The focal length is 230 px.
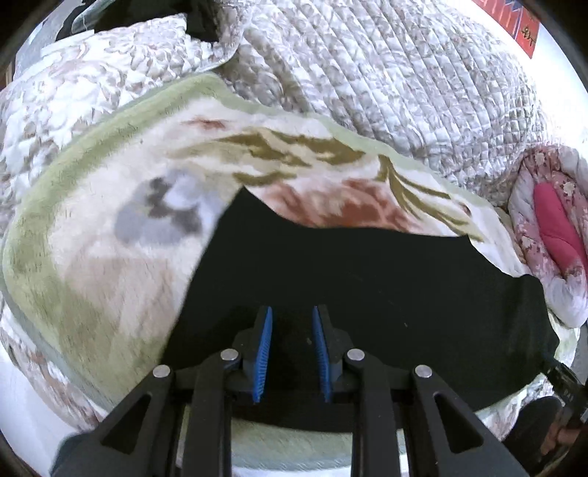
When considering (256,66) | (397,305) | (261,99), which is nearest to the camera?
(397,305)

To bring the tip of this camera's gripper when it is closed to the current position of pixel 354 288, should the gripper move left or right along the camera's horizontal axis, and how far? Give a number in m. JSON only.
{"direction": "right", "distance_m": 0.051}

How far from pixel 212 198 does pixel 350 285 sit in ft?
0.43

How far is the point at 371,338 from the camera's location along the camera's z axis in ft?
0.50

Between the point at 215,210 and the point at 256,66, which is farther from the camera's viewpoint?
the point at 256,66

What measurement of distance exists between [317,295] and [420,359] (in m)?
0.10

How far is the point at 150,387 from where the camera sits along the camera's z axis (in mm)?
56

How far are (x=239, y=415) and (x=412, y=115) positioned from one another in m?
0.56

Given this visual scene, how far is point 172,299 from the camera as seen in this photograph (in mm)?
123

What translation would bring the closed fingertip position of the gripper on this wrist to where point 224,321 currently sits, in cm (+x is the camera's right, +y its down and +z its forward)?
(-3.9, 0.6, -0.5)

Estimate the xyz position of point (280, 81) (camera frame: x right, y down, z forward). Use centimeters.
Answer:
(-2.0, -33.8, 35.3)

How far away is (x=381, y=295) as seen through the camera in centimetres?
17.6

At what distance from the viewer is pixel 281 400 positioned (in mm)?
110

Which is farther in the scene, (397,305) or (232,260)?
(397,305)

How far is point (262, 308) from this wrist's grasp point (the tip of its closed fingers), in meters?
0.02

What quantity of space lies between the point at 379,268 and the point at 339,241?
44 mm

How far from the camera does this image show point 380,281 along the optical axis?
18.4 cm

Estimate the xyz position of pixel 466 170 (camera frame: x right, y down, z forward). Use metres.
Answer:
(0.459, -0.213, 0.427)

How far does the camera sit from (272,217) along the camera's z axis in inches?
7.75

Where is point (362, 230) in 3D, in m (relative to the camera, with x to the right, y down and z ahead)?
(0.072, -0.022, 0.218)

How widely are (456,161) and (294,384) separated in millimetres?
592

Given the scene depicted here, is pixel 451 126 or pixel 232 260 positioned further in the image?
pixel 451 126

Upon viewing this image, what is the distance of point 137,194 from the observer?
16.0 cm

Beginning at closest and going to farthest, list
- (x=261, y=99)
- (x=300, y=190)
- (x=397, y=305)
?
(x=397, y=305)
(x=300, y=190)
(x=261, y=99)

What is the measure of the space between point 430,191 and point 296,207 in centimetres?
26.9

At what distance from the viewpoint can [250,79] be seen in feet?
1.16

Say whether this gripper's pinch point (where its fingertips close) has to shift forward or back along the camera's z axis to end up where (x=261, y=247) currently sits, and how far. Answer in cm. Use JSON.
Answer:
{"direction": "forward", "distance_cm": 3.7}
